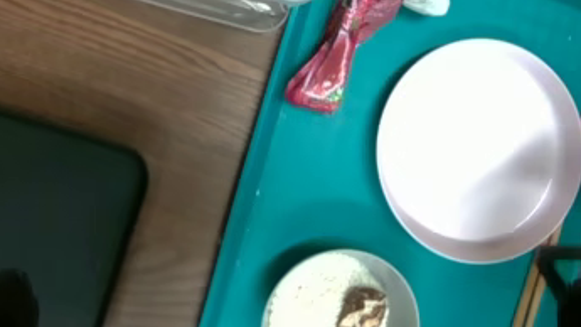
Q: Which direction in the picture, right or left, would the red wrapper travel if it were pushed directly away from the gripper?
A: right
Q: Which direction, right or left, would you tug the white plate @ (479, 137) to get it nearer the middle of the image?
A: left
